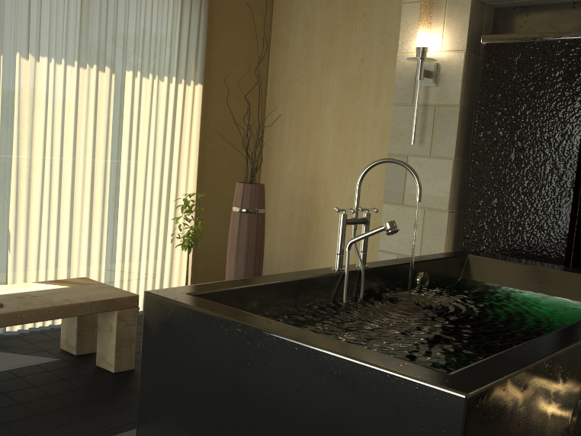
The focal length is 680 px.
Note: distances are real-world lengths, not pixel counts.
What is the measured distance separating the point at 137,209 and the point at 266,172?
1.25 metres

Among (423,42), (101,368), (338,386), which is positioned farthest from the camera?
(423,42)

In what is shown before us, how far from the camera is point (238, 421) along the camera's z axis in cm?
179

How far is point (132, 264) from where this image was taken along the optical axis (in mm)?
4549

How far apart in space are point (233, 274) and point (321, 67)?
1.73m

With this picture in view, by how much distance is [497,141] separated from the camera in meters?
3.82

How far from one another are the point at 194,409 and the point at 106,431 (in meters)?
1.04

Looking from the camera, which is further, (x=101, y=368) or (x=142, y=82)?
(x=142, y=82)

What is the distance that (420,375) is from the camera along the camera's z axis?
146 cm

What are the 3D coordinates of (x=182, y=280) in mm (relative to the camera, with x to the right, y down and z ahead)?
(-788, 459, 4916)

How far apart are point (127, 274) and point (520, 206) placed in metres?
2.54

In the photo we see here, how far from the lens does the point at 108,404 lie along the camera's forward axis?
3.05 m

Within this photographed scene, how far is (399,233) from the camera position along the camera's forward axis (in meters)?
4.23

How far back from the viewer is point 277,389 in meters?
1.70

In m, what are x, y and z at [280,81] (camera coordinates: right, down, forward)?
(-0.07, -1.06, 5.28)

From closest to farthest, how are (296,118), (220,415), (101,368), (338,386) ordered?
1. (338,386)
2. (220,415)
3. (101,368)
4. (296,118)

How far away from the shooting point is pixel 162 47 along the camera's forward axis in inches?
178

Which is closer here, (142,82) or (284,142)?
(142,82)

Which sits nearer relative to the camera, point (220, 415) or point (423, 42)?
point (220, 415)

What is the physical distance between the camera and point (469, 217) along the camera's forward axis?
394 cm

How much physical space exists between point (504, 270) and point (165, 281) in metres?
2.44

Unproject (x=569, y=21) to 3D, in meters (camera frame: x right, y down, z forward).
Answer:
(1.56, -1.10, 3.83)

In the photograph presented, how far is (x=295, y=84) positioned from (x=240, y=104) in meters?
0.45
